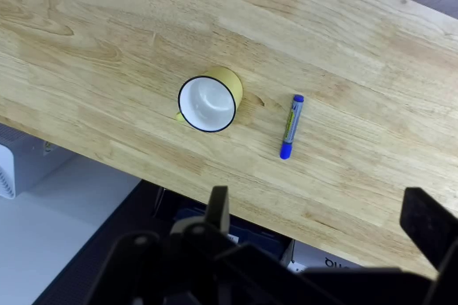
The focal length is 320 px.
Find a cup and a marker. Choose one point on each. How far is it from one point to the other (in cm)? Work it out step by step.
Cup: at (210, 94), depth ≈ 59.6 cm
Marker: at (299, 98), depth ≈ 56.4 cm
Difference across the image ≈ 15.9 cm
Depth difference = 59.6 − 56.4 = 3.2 cm
Distance = √(difference across the image² + depth difference²) = √(15.9² + 3.2²) = 16.2 cm
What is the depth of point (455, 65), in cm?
50.6
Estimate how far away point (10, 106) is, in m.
0.701
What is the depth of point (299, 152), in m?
0.631
